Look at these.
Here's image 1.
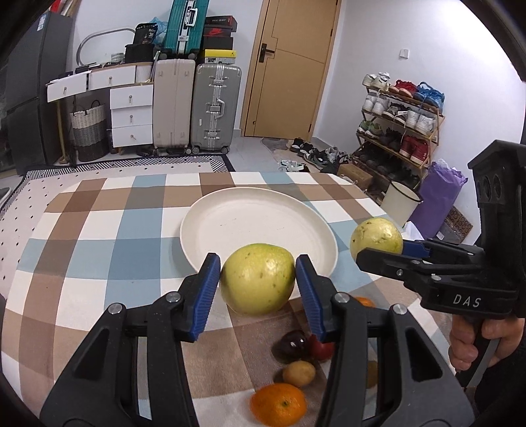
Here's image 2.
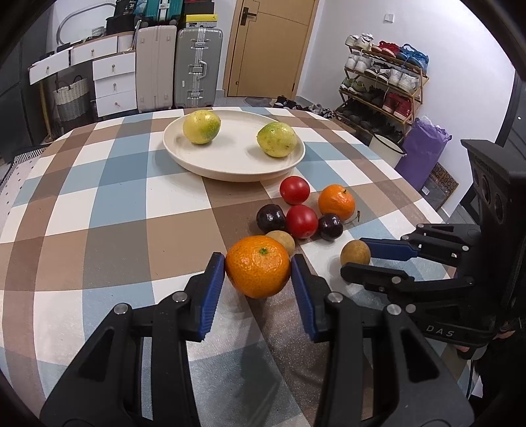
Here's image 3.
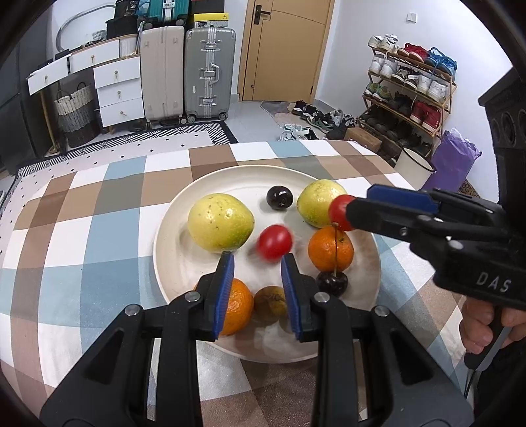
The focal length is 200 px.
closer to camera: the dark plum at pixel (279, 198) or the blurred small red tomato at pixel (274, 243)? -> The blurred small red tomato.
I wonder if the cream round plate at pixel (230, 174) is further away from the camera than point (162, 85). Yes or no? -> No.
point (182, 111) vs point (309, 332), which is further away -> Point (182, 111).
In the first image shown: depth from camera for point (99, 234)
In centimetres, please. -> About 21.5cm.
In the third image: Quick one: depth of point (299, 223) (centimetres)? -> About 20.6cm.
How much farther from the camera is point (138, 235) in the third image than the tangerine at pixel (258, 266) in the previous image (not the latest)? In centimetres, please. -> 6.3cm.
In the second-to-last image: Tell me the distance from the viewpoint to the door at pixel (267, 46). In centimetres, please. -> About 166.3cm.
